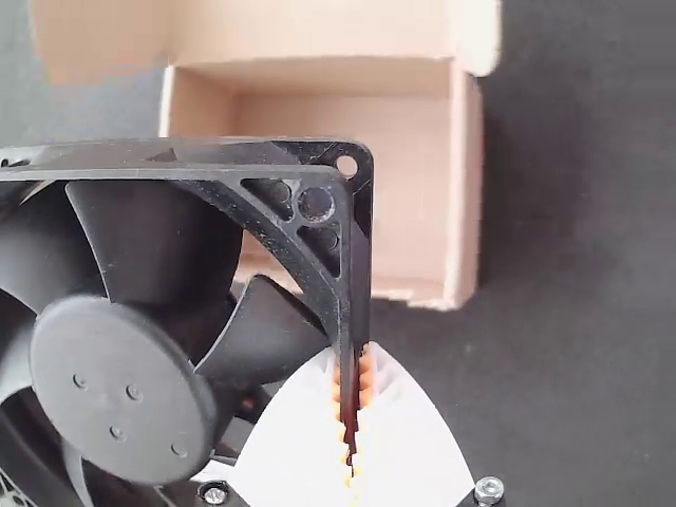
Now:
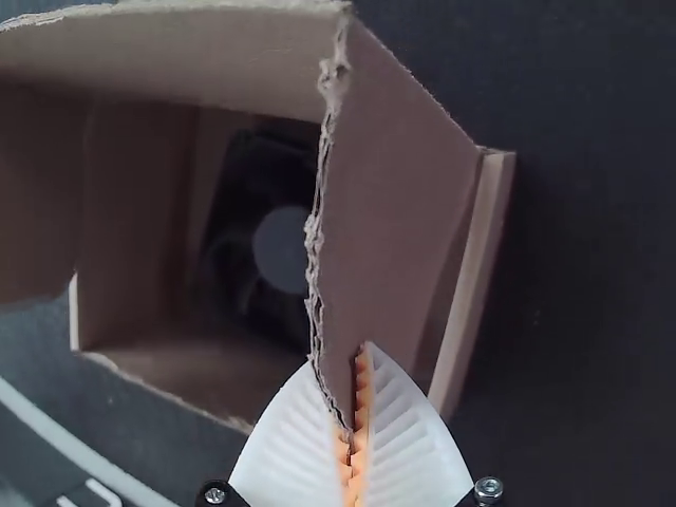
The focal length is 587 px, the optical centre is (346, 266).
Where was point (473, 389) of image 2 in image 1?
[481, 284]
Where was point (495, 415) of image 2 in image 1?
[502, 305]
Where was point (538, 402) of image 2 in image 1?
[534, 289]
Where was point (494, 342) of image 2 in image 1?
[493, 243]
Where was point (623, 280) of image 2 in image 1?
[583, 183]
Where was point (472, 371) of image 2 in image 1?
[478, 269]
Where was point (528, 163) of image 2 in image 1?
[501, 107]
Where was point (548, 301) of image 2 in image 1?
[529, 205]
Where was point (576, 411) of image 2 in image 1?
[566, 293]
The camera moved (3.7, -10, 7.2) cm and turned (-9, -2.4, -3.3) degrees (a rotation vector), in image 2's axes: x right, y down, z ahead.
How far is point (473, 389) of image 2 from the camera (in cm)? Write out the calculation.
In image 1: (481, 284)
Lens distortion: small
Corrected for the turn = (481, 284) rotated by (9, 2.4, 3.3) degrees = (510, 200)
Parallax in y = 200 - 389 = -189 px
Pixels from centre = 200 - 266 = -66 px
Depth = (focal length · move down - pixels from centre · move ahead) / parallax = (587 · (-10) - (-66) · 7.2) / (-189) = (-5870 - (-475.2)) / (-189) = -5394.8 / (-189) = 28.5 cm
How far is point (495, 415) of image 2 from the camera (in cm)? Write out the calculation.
In image 1: (502, 305)
Lens distortion: too large to triangulate
Estimated depth ≈ 27.7 cm
